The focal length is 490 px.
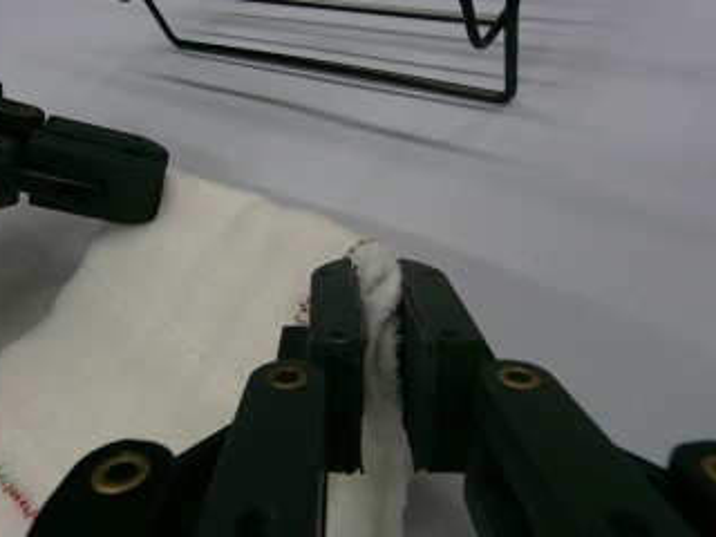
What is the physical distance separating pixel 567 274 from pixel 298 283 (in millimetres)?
76

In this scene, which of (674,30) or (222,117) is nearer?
(674,30)

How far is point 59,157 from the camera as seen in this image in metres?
0.144

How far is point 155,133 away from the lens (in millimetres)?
232

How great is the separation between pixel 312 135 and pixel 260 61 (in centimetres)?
7.0

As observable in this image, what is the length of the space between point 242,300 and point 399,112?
0.103 metres

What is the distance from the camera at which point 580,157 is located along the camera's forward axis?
162 mm

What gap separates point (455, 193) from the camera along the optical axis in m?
0.166

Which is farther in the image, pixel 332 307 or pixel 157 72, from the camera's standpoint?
pixel 157 72

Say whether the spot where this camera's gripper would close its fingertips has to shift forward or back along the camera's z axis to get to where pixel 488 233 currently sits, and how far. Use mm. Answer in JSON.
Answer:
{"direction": "forward", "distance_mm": 42}

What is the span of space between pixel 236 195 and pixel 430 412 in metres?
0.115

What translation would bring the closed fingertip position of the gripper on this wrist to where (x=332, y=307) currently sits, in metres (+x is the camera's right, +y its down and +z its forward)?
(-0.007, -0.002, -0.026)

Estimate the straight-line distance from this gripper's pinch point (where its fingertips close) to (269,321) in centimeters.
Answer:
3.3

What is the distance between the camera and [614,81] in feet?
0.575

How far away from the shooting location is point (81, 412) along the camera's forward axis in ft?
0.433

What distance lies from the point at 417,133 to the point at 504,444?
5.66 inches

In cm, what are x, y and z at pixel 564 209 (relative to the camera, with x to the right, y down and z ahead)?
(6.3, -1.8, 15.2)

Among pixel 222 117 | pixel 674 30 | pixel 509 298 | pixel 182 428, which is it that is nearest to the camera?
pixel 182 428

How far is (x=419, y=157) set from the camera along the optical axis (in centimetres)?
17.9

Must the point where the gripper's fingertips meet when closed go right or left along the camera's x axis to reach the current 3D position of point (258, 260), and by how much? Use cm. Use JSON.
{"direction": "left", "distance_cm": 3.3}

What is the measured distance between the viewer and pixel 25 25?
0.354m

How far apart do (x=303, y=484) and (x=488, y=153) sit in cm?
14.6

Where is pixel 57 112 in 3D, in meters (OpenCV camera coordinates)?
(-0.173, -0.089, 0.268)

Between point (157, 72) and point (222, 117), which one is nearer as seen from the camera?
point (222, 117)

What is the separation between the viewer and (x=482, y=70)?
0.641 feet

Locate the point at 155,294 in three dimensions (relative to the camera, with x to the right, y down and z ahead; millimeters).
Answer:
(-67, 9, 157)

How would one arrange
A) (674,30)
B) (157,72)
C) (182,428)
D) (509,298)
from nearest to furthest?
(182,428)
(509,298)
(674,30)
(157,72)
